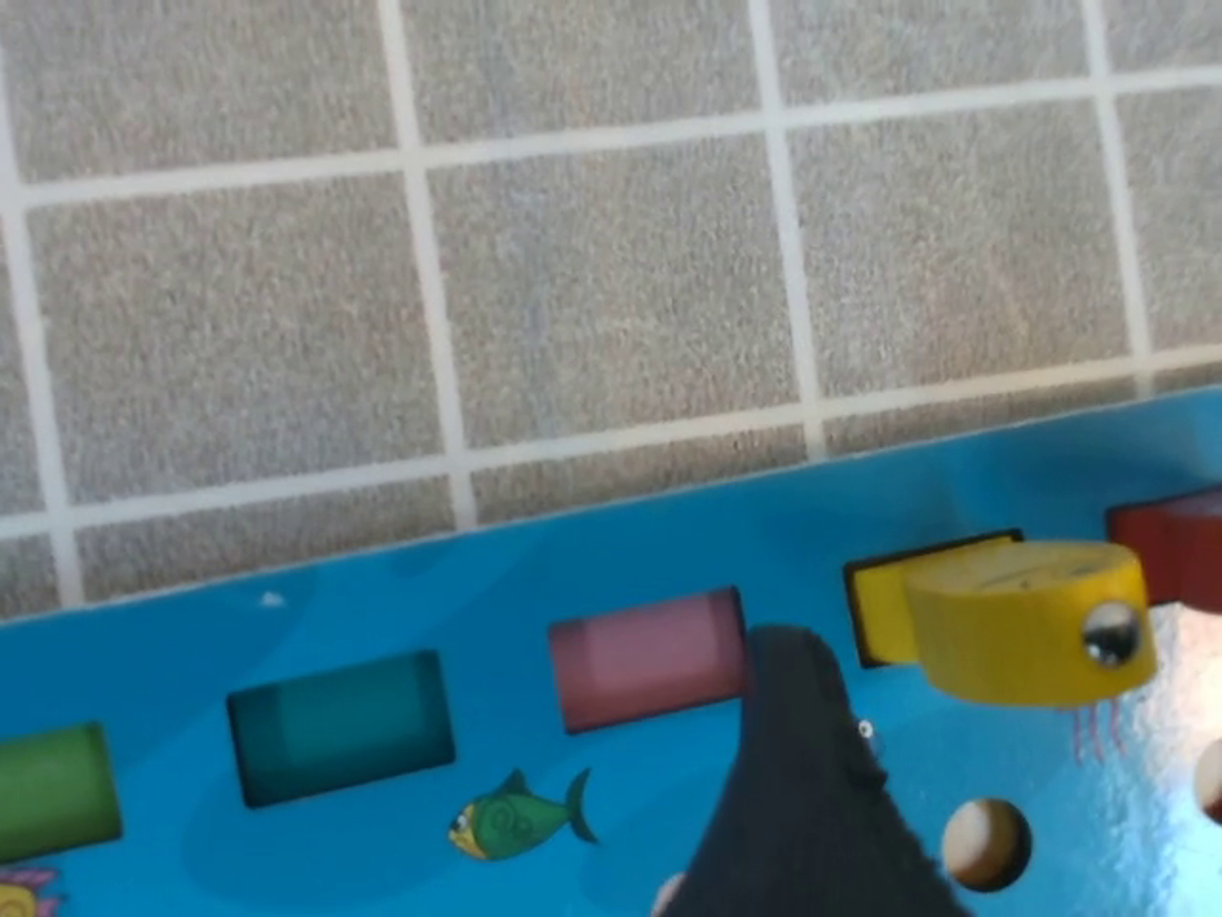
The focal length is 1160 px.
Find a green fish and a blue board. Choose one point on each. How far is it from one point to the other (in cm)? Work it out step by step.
Green fish: pixel (506, 822), depth ≈ 14.4 cm
Blue board: pixel (149, 669), depth ≈ 13.8 cm
Gap in the image plane ≈ 4.6 cm
Depth gap = 14.4 − 13.8 = 0.6 cm
Straight-line distance = √(gap in the image plane² + depth gap²) = √(4.6² + 0.6²) = 4.6 cm
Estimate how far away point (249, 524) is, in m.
0.147
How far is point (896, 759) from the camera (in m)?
0.153
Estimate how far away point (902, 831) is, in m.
0.074
